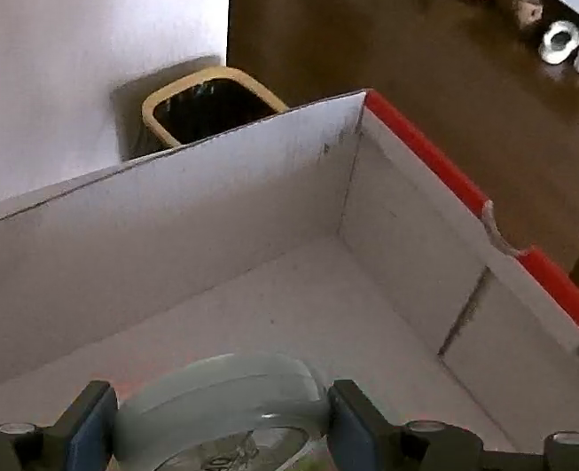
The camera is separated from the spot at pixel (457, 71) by 1.85 m.
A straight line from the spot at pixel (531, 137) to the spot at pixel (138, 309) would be 1.56 m long.
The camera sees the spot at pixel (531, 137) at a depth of 1.69 m.
